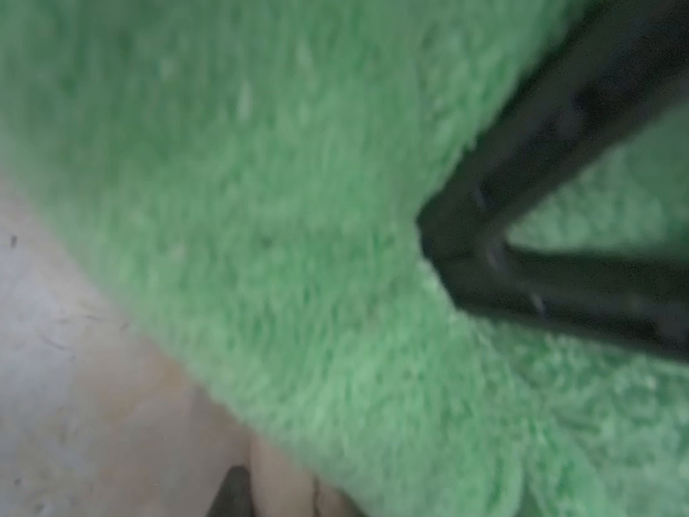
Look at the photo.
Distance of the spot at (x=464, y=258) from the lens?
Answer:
I'd say 0.063 metres.
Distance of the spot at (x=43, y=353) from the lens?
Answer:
I'd say 0.075 metres.
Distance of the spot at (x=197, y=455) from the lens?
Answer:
I'd say 0.088 metres.
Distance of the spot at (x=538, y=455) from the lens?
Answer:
I'd say 0.068 metres.
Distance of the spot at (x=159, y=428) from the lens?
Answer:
I'd say 0.085 metres.
